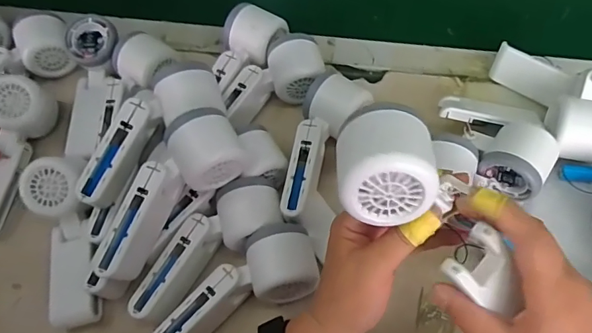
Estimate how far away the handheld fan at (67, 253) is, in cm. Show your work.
Edges: (50, 157), (69, 329)
Physical size ≈ 16.0 cm
Size in pixels = √((69 − 50)² + (329 − 157)²) = 173 px
Focal length ≈ 460 px
Distance from the camera = focal length × physical size ÷ size in pixels = 460 × 16.0 ÷ 173 = 42.5 cm
